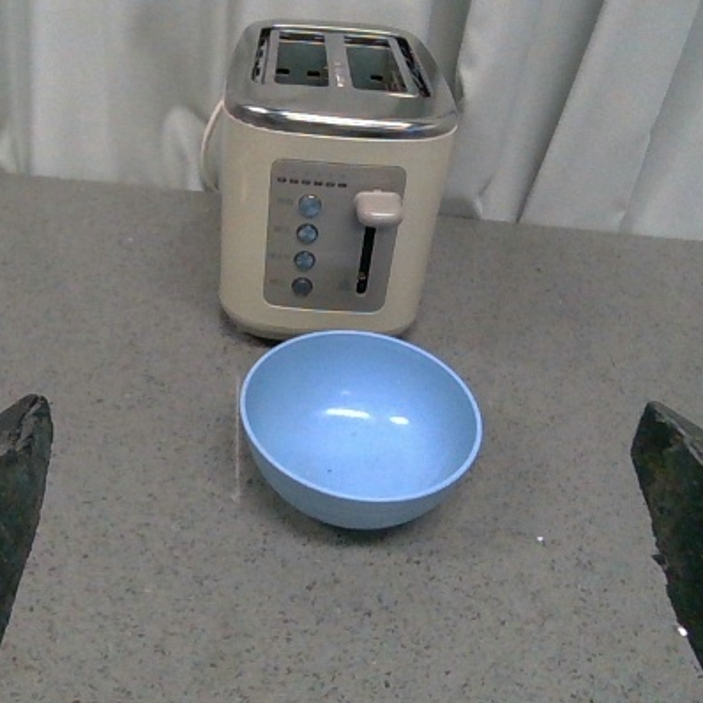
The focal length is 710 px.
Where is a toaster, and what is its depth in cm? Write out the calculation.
Position in the image: (345, 242)
Edges: (221, 178), (442, 184)
Span in the image = √((442 - 221)² + (184 - 178)²) = 221 px
True span ≈ 14.3 cm
Depth = focal length × true span / span in the image = 710 × 14.3 / 221 = 45.9 cm
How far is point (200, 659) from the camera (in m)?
0.323
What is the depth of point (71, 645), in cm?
32.6
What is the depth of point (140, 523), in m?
0.386
